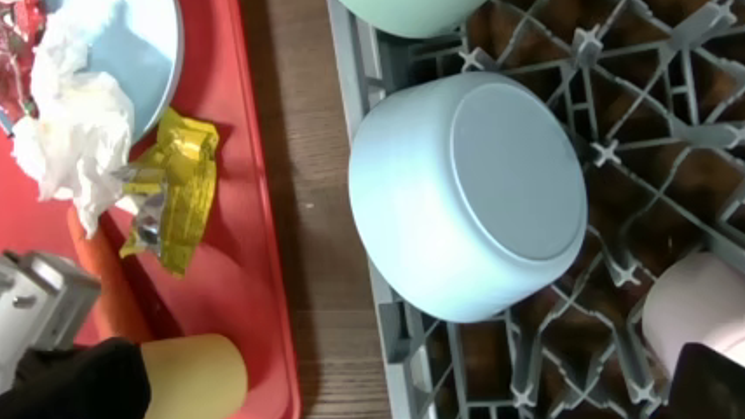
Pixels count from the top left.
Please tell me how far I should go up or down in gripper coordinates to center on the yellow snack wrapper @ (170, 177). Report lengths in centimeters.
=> 10 centimeters down
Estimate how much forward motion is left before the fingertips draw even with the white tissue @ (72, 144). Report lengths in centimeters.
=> 27 centimeters
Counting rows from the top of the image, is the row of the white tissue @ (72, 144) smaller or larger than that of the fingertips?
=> smaller
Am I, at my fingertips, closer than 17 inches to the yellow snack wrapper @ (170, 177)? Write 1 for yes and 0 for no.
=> 1
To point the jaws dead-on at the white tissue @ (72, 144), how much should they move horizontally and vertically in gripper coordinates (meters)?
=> 0.22 meters left, 0.08 meters down
